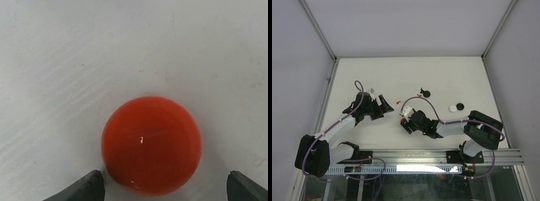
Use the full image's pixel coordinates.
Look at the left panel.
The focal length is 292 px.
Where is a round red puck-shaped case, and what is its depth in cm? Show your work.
Location: (151, 145)
Edges: (108, 121), (195, 169)
Span in pixels = √((195 - 108)² + (169 - 121)²) = 99 px
Physical span ≈ 4.9 cm
Distance from the camera = focal length · physical span / span in pixels = 292 · 4.9 / 99 = 14.5 cm
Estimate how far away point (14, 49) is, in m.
0.15
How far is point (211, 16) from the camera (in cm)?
16.4
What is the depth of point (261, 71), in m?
0.16
